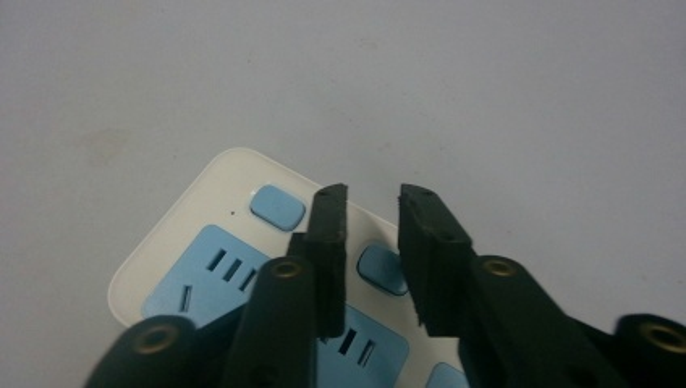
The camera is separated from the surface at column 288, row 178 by 125 mm.
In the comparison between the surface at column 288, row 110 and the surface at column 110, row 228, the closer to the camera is the surface at column 110, row 228.
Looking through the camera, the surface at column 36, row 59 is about 185 mm away.
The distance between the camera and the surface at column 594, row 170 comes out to 163 mm.
